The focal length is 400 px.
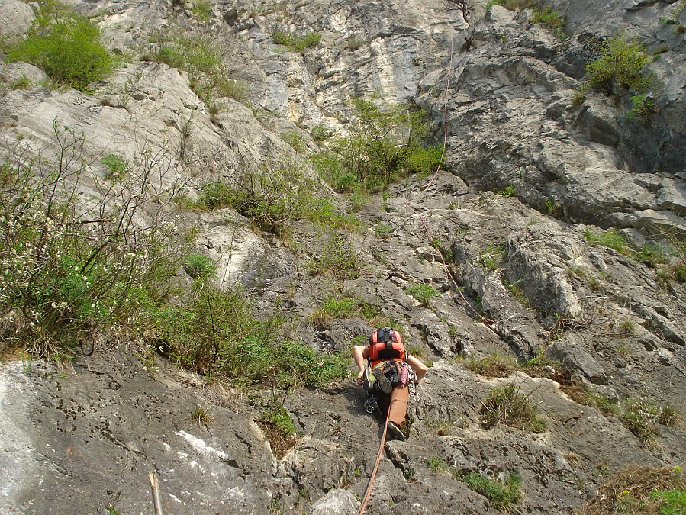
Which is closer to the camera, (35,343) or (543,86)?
(35,343)

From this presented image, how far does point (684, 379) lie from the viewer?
5.45m

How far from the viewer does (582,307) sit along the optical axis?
6.39 m

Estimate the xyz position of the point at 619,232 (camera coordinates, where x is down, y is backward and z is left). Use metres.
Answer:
(-0.49, -7.82, -5.41)

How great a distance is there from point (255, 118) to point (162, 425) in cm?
1013

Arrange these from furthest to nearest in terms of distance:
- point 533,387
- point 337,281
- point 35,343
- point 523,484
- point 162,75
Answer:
1. point 162,75
2. point 337,281
3. point 533,387
4. point 523,484
5. point 35,343

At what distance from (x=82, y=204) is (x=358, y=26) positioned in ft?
48.7

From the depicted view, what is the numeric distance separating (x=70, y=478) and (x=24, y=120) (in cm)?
674

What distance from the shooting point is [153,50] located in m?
12.0

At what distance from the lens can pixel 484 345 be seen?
20.6 ft

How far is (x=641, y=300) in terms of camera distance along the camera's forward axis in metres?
6.42

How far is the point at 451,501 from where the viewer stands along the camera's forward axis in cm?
347

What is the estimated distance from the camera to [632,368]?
18.3 feet

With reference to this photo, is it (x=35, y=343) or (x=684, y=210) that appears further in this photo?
(x=684, y=210)

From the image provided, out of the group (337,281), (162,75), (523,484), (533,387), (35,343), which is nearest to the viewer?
(35,343)

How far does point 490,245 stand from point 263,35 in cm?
1410

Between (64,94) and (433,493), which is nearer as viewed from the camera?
(433,493)

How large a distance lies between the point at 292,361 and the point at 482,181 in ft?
25.1

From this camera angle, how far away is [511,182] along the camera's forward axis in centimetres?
968

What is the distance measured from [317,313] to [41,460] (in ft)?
12.8

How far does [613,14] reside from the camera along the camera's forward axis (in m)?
10.5

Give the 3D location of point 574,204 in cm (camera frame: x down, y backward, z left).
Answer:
(-114, -849, -492)

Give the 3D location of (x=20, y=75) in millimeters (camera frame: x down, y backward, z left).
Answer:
(-3729, -8195, 6612)
